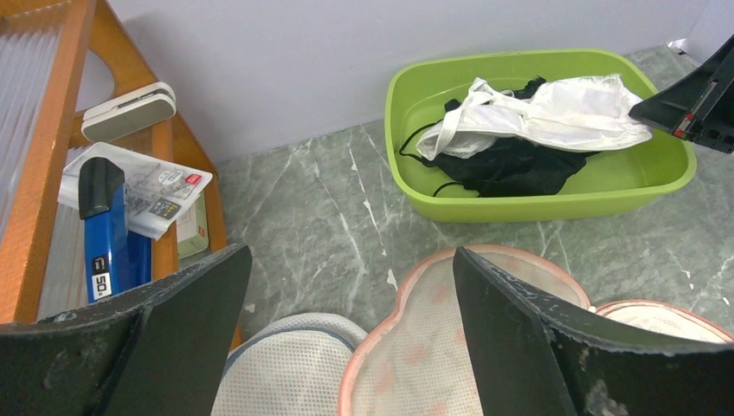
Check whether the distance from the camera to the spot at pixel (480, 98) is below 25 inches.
Yes.
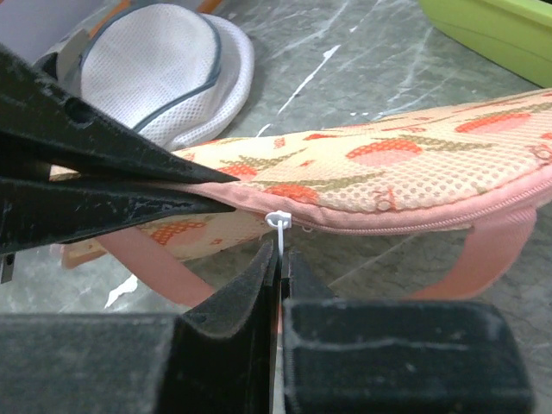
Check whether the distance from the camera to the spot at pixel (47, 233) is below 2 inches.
No.
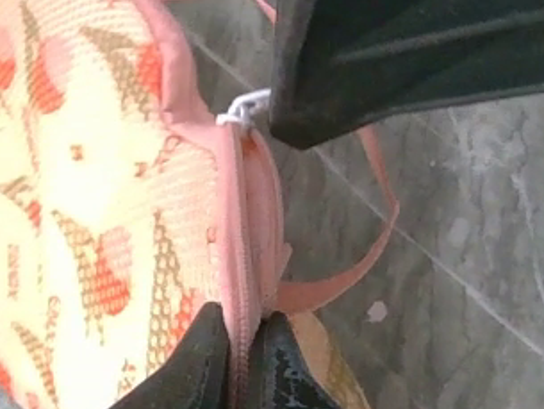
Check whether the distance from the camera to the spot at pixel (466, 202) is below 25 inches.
Yes.
